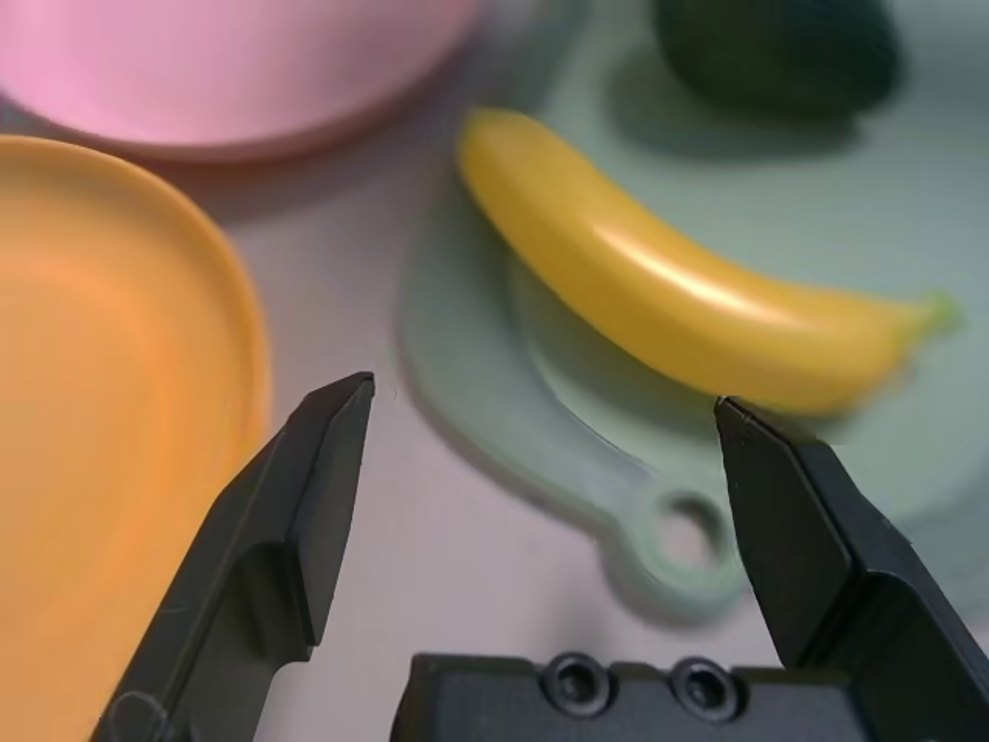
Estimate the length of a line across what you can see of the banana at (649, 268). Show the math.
True size: about 12.9 cm
Edge pixels: (471, 192), (893, 373)
Size in pixels = sqrt((893 - 471)^2 + (373 - 192)^2) = 459 px
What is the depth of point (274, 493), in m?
0.085
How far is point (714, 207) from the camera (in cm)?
21.6
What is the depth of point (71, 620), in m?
0.157
